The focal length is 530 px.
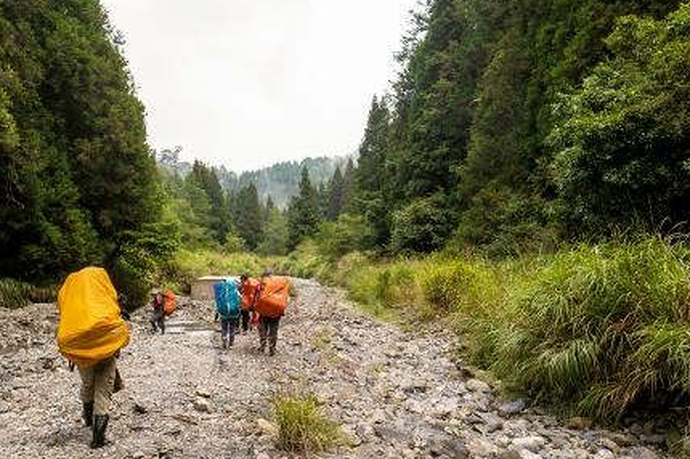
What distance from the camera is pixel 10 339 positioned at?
10.9 metres

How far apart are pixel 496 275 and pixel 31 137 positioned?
15500 mm

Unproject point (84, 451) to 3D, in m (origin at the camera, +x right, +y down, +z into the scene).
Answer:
(-2.48, 2.12, 4.76)

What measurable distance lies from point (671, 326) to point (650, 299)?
1.55ft

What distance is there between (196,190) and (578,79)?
5264 centimetres

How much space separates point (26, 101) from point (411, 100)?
92.4 ft

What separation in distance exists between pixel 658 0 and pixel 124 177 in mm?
19078

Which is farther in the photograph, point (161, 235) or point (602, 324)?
point (161, 235)

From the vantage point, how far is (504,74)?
949 inches

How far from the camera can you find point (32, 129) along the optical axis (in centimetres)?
1757

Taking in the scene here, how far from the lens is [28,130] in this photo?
56.2ft

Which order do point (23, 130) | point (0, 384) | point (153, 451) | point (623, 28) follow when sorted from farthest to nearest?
point (23, 130) → point (623, 28) → point (0, 384) → point (153, 451)

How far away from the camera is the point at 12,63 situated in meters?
16.9

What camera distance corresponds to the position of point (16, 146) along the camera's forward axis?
14972 mm

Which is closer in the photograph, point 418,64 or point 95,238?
point 95,238

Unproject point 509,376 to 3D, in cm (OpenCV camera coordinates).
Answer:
(215, 194, 706)

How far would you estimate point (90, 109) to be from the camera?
20.5 meters

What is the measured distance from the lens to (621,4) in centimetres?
1649

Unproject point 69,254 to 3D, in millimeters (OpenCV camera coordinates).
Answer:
(-9786, 886, 17934)

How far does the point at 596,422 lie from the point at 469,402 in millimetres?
1578

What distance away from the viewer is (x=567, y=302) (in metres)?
6.37

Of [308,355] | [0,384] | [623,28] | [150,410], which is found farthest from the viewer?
[623,28]

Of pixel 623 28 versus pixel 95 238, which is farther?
pixel 95 238
